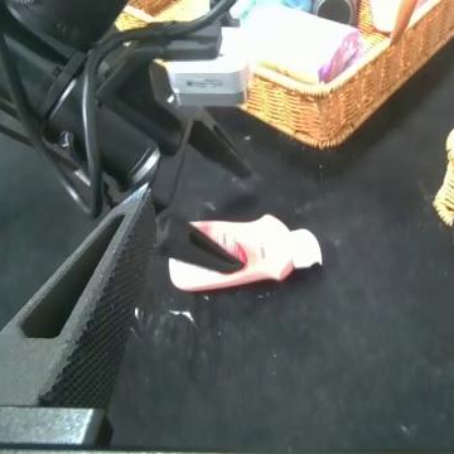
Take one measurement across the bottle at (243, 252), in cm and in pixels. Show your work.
Real size: about 4.7 cm
Edge pixels: (241, 224), (247, 283)
Apparent size = sqrt((247 - 241)^2 + (283 - 224)^2) = 59 px
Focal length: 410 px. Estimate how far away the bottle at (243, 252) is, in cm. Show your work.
Distance = focal length * real size / apparent size = 410 * 4.7 / 59 = 32.7 cm
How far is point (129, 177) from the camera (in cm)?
25.9
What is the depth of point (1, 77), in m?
0.220
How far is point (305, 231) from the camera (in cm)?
31.9
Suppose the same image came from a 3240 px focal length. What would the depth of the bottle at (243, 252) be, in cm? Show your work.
Distance = focal length * real size / apparent size = 3240 * 4.7 / 59 = 258.1 cm
